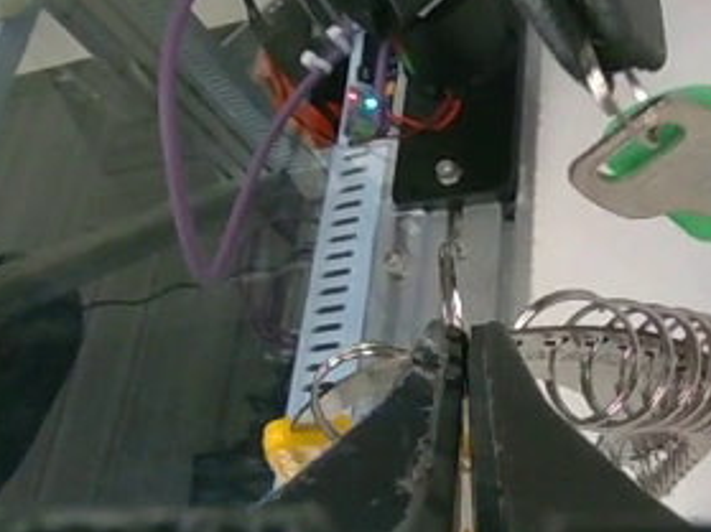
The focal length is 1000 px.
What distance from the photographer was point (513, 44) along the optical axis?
1.786 feet

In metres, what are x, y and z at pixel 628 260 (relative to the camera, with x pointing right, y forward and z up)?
(0.130, 0.460, 0.002)

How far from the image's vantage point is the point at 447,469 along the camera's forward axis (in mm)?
92

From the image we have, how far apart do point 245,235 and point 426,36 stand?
17.4 cm

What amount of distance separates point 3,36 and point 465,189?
471 millimetres

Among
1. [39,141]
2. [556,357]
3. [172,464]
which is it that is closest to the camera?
[556,357]

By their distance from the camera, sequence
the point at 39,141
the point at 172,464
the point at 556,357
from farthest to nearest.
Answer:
the point at 39,141 → the point at 172,464 → the point at 556,357

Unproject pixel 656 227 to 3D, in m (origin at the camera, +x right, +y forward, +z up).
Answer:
(0.144, 0.461, 0.018)

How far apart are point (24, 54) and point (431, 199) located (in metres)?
0.454

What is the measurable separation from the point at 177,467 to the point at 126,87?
0.400m

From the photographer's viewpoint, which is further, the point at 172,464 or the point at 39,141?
the point at 39,141

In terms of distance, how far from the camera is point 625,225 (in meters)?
0.470

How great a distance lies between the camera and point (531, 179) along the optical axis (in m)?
0.509

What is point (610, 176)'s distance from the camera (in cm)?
13.2

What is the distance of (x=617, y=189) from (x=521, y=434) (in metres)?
0.049

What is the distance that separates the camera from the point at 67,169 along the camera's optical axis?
803 mm

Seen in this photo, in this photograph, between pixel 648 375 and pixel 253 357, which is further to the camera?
pixel 253 357

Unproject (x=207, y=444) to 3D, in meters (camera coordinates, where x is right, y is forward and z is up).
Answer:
(-0.076, 0.540, -0.093)

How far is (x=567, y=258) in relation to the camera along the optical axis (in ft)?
1.562

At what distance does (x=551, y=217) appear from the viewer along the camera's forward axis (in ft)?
1.613

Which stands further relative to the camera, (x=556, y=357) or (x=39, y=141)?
(x=39, y=141)

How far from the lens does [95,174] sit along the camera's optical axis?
78.0 cm

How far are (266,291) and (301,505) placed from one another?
507 millimetres
